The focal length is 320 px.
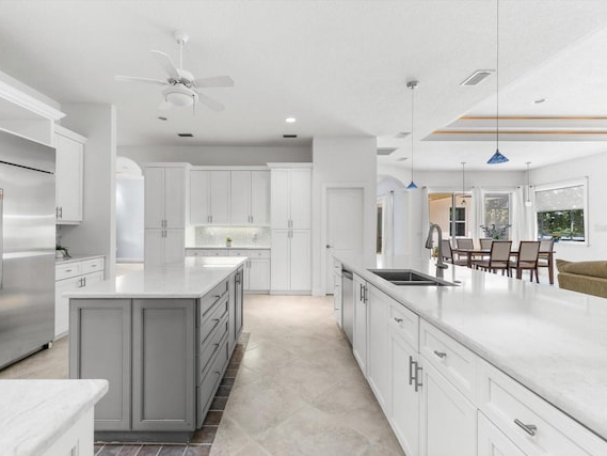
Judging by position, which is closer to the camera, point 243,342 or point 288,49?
point 288,49

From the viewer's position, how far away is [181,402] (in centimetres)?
178

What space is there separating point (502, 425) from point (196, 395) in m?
1.50

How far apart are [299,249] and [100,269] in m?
3.13

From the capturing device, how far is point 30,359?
115 inches

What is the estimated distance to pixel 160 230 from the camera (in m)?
6.02

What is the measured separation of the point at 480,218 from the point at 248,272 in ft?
22.8

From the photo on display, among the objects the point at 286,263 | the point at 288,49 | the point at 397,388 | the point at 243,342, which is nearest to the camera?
the point at 397,388

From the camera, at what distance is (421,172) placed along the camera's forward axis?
9364 millimetres

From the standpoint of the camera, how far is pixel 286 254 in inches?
234

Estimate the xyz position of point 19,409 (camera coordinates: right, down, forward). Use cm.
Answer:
(-51, 32, 56)

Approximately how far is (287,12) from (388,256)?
2508mm

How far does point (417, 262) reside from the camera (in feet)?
10.2

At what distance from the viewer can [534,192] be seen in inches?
357

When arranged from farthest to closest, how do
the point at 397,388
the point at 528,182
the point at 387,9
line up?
the point at 528,182 > the point at 387,9 > the point at 397,388

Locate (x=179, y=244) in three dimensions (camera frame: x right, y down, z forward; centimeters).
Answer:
(-233, 30, 602)

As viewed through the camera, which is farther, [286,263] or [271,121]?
[286,263]

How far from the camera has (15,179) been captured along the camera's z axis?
8.64 feet

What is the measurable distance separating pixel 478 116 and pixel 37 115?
6193mm

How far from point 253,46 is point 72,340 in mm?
2632

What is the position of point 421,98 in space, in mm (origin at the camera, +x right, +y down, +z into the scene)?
(1445, -1581, 4032)

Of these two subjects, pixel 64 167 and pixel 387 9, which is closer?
pixel 387 9

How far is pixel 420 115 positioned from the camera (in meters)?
4.66
